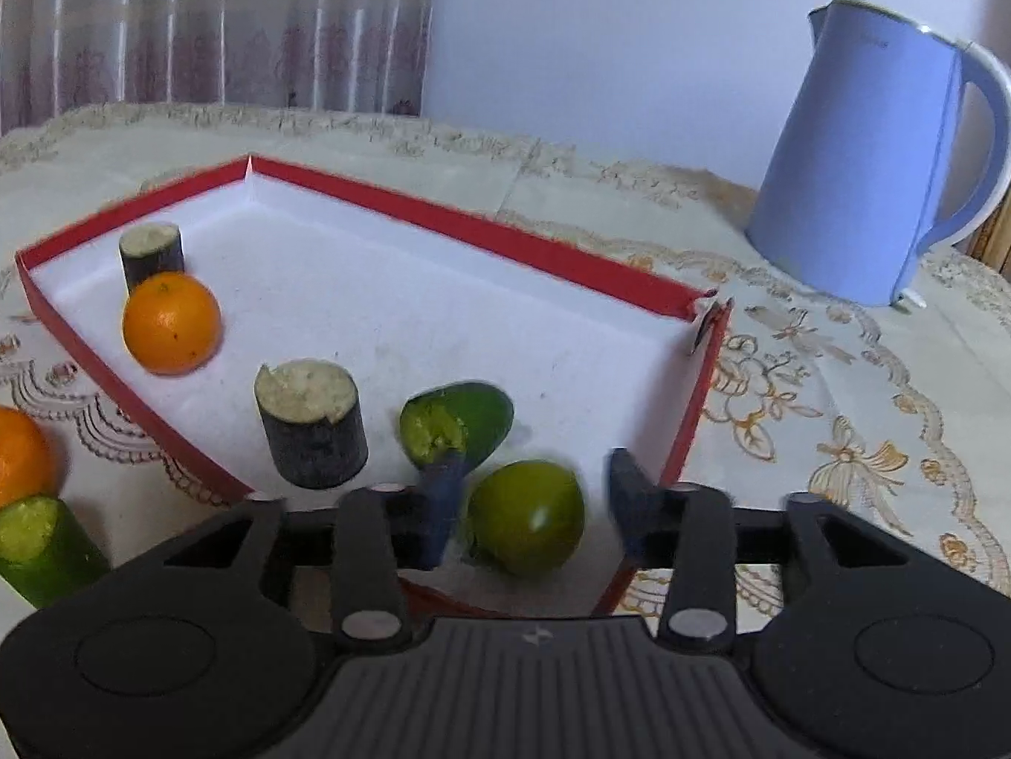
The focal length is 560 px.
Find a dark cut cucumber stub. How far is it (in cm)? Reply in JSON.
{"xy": [467, 418], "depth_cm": 17.9}
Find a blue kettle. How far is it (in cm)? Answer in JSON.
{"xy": [844, 213], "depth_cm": 36.5}
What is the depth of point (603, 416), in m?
0.227
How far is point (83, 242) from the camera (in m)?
0.231
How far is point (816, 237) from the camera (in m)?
0.382
